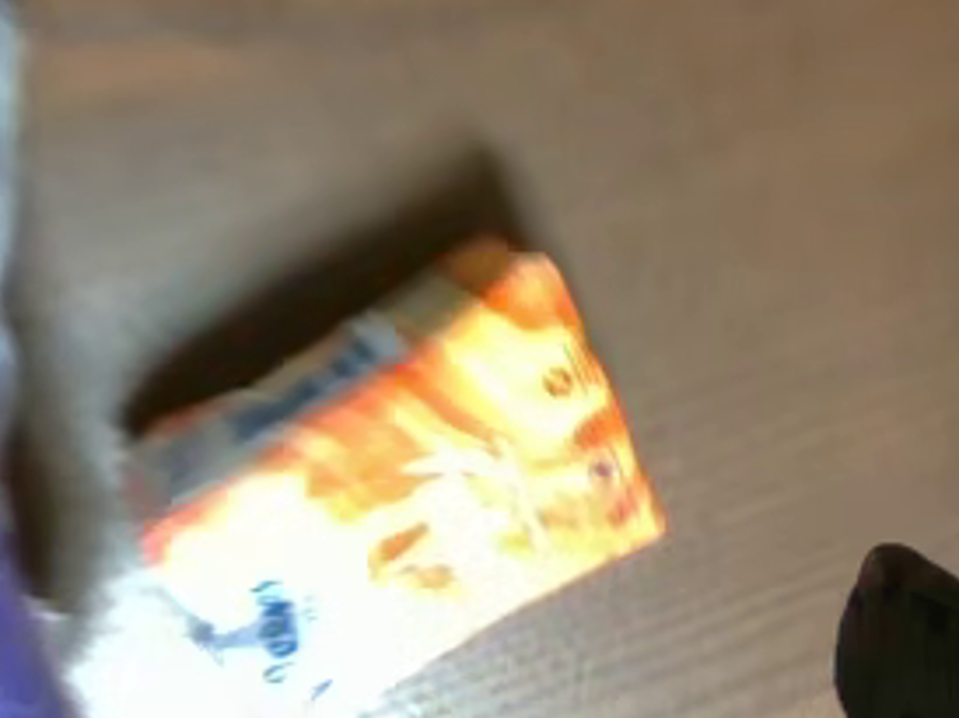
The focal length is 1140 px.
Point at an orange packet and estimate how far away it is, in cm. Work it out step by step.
Location: (390, 492)
Endpoints: (180, 605), (599, 371)
Size in pixels = √((599 - 180)² + (605 - 371)²) = 480 px
True size ≈ 7.0 cm
Depth = focal length · true size / size in pixels = 1140 · 7.0 / 480 = 16.6 cm
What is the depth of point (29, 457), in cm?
18.2
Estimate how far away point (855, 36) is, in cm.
20.9
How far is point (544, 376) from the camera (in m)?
0.171
